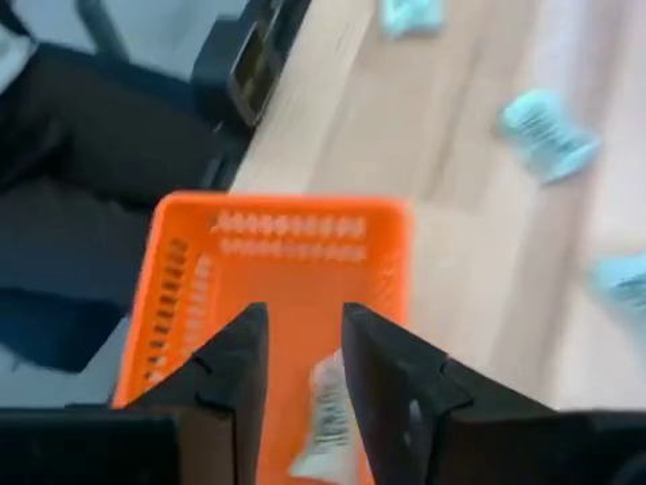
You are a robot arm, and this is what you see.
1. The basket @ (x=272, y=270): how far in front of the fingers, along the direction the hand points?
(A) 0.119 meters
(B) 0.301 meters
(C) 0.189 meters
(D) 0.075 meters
(A) 0.119 meters
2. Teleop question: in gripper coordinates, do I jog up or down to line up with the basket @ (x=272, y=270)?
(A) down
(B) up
(A) down
